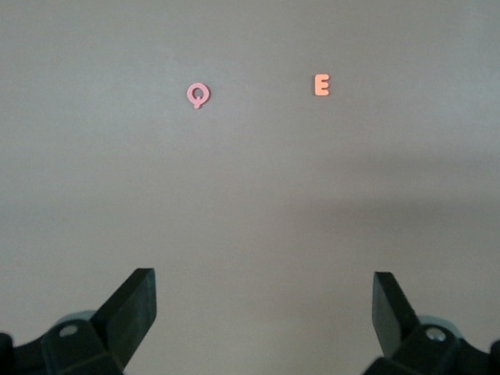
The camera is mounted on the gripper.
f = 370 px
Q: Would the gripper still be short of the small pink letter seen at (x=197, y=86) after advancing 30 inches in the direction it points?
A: no
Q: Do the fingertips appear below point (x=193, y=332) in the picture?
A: no
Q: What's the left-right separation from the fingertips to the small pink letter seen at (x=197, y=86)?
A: left by 5.1 inches
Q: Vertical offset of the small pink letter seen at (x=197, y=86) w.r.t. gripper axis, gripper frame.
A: up by 4.9 inches
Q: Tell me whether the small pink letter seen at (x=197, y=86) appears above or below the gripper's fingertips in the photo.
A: above
